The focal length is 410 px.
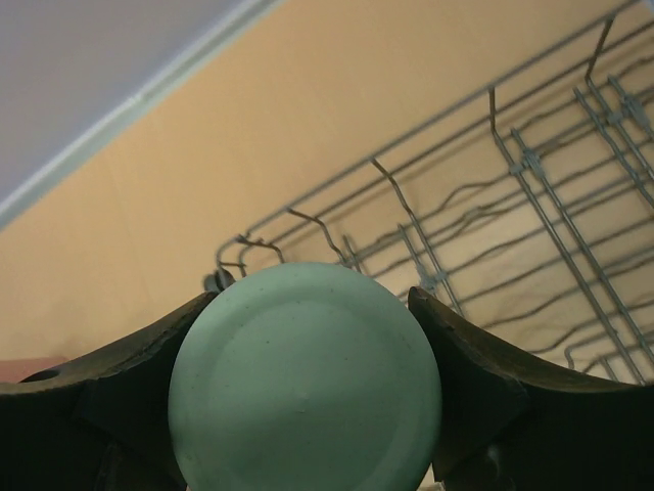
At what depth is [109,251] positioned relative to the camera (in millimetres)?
549

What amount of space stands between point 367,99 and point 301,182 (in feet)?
0.36

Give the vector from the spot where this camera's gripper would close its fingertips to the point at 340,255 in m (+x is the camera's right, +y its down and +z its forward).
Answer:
(0.017, -0.012, 0.265)

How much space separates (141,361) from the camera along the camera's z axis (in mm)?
89

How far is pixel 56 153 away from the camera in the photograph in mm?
599

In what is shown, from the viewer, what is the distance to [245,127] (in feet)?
1.56

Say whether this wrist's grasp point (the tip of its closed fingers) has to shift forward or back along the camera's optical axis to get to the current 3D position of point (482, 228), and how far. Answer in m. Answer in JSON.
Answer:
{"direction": "forward", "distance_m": 0.218}

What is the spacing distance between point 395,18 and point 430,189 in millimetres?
185

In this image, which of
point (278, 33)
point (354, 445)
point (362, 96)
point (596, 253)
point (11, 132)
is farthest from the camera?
point (11, 132)

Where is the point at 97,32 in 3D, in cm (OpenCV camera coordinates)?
(-26.6, -24.8, 45.9)

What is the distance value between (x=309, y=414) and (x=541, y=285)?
0.32 m

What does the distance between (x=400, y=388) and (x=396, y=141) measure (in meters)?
0.27

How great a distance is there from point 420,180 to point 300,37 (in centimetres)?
22.1

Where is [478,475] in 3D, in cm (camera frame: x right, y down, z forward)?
(2.9, 4.4, 7.7)

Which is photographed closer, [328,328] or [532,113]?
[328,328]

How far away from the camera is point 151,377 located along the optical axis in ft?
0.31

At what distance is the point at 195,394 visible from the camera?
0.307 feet

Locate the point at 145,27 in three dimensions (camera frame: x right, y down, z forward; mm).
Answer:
(-220, -266, 479)

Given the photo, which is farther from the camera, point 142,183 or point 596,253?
point 142,183

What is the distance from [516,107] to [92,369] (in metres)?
0.39

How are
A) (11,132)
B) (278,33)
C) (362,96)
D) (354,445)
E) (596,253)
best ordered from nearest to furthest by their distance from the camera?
(354,445) → (596,253) → (362,96) → (278,33) → (11,132)

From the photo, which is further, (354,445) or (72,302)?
(72,302)

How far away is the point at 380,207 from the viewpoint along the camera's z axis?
0.41 meters

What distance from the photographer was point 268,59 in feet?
1.55

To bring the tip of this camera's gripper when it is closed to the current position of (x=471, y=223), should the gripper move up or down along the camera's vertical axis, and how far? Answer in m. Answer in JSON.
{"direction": "up", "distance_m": 0.042}

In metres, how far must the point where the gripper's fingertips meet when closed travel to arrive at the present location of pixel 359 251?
0.26

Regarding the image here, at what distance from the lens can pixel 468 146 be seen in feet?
1.24
